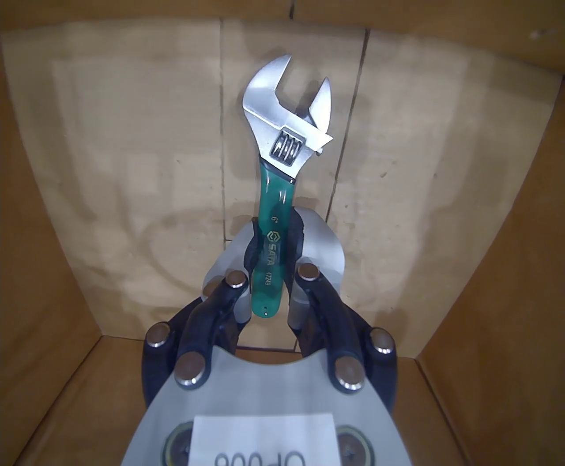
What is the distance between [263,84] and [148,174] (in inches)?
2.87

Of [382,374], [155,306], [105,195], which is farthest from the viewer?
[155,306]

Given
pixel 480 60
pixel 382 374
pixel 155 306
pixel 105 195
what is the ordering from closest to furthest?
pixel 382 374
pixel 480 60
pixel 105 195
pixel 155 306

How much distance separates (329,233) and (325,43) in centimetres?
8.2

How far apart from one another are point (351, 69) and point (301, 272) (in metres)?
0.089

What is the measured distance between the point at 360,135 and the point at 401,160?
26mm

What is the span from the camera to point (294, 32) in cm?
8.3

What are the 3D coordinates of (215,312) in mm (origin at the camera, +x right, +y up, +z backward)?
(-21, -31, -73)

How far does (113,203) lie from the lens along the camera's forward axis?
0.383 ft

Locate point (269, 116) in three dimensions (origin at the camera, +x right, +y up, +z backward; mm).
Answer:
(-3, 49, -95)

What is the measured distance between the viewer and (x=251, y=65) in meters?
0.090

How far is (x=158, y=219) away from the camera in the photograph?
12.1 centimetres

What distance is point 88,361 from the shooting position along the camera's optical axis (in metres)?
0.155

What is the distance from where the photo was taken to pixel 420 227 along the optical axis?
0.121 meters

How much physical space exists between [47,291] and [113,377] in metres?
0.079

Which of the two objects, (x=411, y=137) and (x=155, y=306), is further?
(x=155, y=306)

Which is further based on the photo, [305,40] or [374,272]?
[374,272]

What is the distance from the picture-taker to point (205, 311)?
7.2 cm

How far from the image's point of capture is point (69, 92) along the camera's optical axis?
0.093 meters

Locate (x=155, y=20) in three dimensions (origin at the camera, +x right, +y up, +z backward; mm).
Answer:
(-51, 86, -83)

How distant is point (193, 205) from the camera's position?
11.7 cm

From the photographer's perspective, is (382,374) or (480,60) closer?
(382,374)
